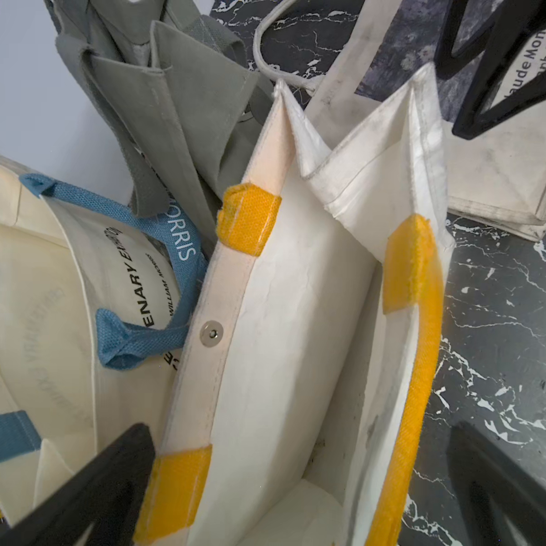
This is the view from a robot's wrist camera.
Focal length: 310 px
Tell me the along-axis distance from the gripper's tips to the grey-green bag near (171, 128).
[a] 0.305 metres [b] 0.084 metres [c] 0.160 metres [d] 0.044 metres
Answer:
[c]
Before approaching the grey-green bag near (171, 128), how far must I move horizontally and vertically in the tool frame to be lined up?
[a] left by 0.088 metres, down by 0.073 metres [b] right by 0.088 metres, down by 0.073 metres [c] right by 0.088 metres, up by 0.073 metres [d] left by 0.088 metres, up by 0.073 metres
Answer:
[d]
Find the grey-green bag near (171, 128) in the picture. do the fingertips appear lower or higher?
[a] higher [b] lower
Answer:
[b]
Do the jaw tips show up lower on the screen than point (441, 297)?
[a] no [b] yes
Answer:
[b]
